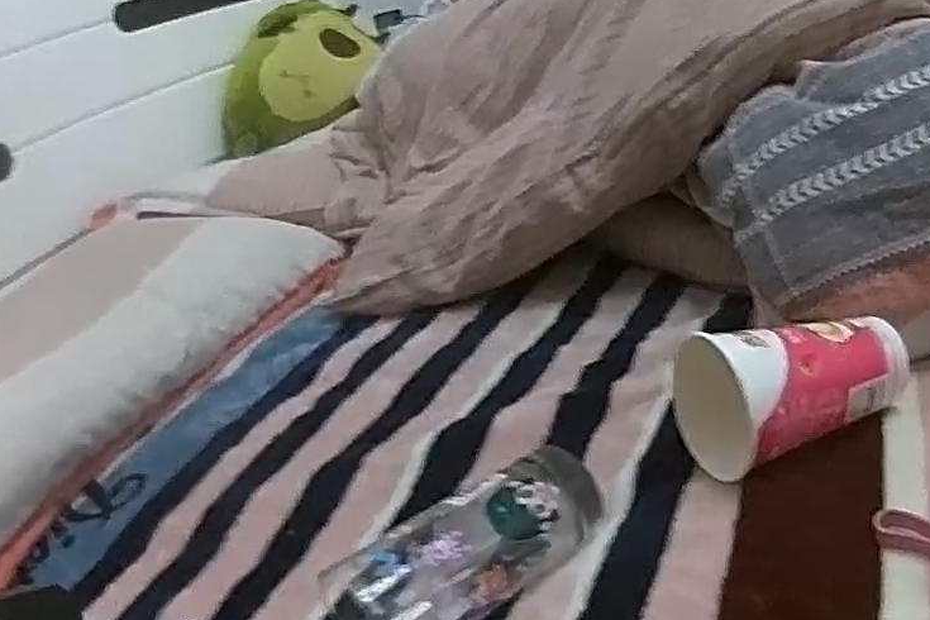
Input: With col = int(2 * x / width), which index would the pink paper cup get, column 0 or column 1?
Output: column 1
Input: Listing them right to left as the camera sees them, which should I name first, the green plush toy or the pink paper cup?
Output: the pink paper cup
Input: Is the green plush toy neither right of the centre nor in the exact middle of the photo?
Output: yes
